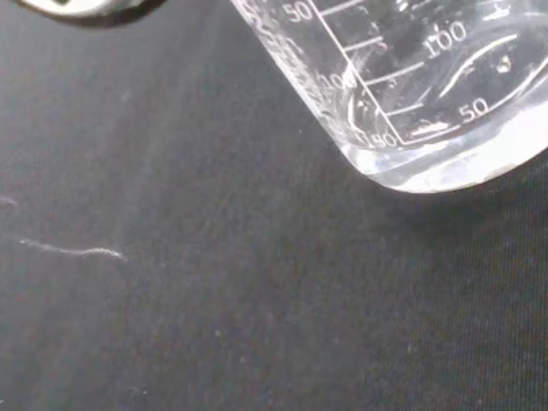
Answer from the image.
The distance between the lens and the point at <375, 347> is 16.5 cm.
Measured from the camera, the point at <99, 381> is 20.6 cm away.
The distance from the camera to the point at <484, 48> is 16.2 cm.
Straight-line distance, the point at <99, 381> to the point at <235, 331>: 4.0 cm.
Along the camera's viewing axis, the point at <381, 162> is 18.2 cm out.
